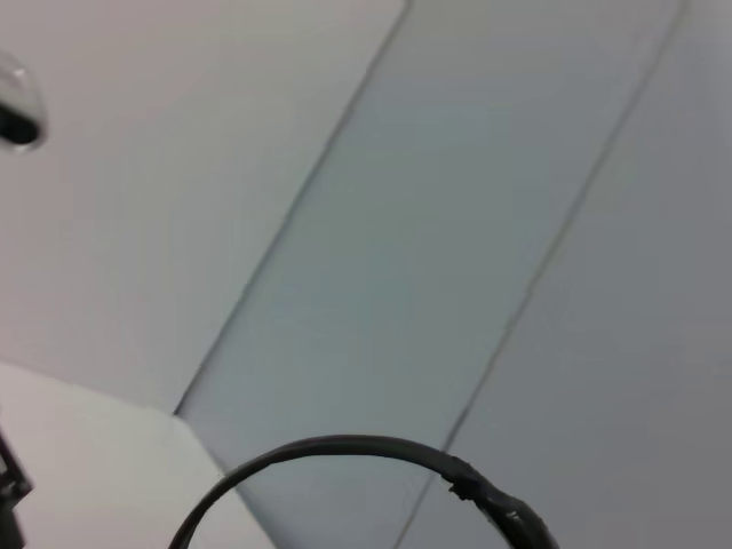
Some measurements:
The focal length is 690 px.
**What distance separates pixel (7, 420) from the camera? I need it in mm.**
603 millimetres

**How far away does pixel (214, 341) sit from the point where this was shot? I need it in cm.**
85.6 centimetres

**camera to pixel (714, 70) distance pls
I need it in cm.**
53.7 centimetres

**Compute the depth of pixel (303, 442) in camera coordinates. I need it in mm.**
683 millimetres

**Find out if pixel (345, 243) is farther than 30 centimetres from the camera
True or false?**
true

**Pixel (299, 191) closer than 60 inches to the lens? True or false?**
true

